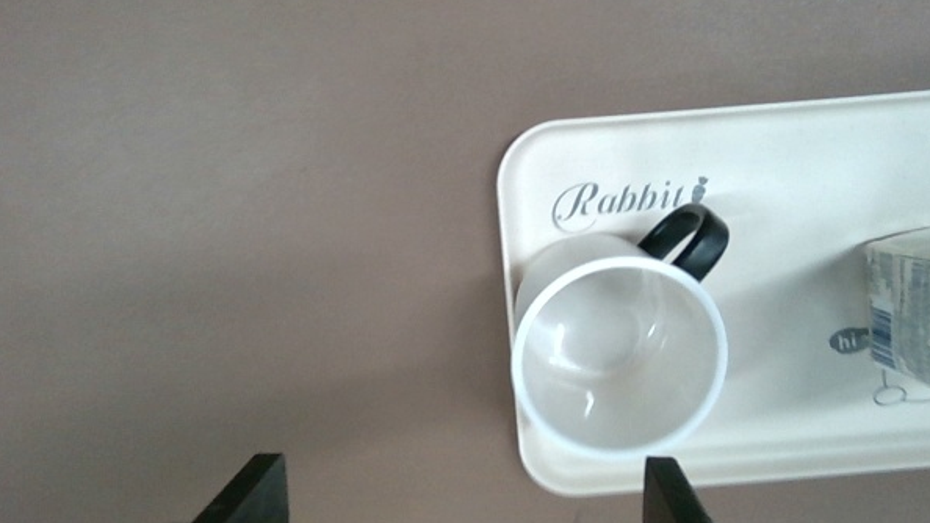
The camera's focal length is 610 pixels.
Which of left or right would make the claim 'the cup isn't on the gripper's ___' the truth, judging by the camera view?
left
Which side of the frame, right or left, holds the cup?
right
